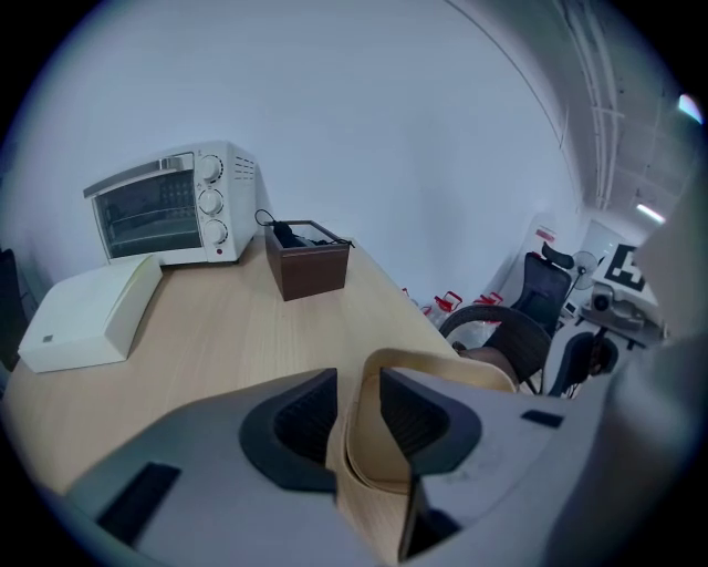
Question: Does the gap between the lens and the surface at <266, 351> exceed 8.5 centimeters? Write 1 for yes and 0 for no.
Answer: 1

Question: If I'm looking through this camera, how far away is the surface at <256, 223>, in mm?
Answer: 505 millimeters or so.

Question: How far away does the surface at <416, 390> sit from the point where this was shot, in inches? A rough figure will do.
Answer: 3 inches or so.

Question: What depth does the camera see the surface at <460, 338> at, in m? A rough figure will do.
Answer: The depth is 0.77 meters.

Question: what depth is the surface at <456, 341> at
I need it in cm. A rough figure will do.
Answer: Roughly 72 centimeters.

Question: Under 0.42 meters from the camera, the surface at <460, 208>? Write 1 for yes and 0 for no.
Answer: 0

